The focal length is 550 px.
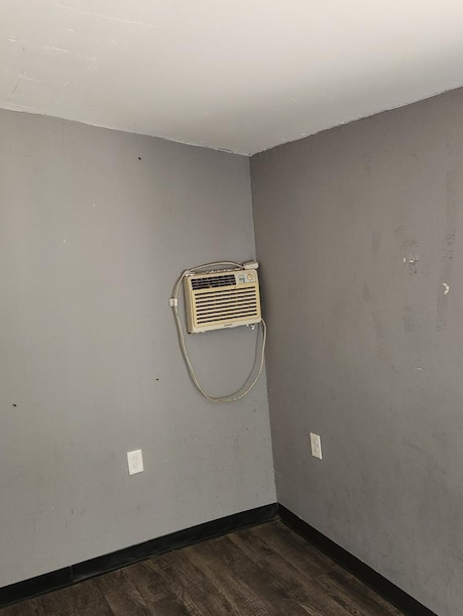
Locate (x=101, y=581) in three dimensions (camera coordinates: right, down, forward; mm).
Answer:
(-572, 1202, 2386)

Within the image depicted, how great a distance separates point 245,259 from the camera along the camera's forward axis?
8.86 feet

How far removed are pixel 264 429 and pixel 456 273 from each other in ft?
4.65

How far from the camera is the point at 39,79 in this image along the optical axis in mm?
1745

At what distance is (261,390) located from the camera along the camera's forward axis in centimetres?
279

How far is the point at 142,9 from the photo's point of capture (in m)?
1.23

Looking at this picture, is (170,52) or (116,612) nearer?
(170,52)

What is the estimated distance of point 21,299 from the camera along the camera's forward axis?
2.22 meters

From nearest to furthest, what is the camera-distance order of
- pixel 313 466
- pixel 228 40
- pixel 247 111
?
1. pixel 228 40
2. pixel 247 111
3. pixel 313 466

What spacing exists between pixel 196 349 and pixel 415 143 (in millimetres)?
1337

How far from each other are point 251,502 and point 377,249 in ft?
4.92

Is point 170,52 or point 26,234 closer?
point 170,52

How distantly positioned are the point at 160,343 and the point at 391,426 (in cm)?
108

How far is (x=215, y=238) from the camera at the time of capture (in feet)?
8.59

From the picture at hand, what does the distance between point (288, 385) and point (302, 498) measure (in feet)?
1.82

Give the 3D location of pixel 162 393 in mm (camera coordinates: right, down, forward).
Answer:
(-320, 400, 2537)

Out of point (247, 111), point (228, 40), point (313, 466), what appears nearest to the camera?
point (228, 40)

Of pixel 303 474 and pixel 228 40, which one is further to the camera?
pixel 303 474

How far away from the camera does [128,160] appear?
7.88 feet

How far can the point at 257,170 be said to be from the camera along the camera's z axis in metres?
2.63

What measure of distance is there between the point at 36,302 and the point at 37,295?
1.2 inches

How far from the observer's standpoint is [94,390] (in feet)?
7.80

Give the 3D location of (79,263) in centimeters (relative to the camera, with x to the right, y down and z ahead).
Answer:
(-65, -19, 232)
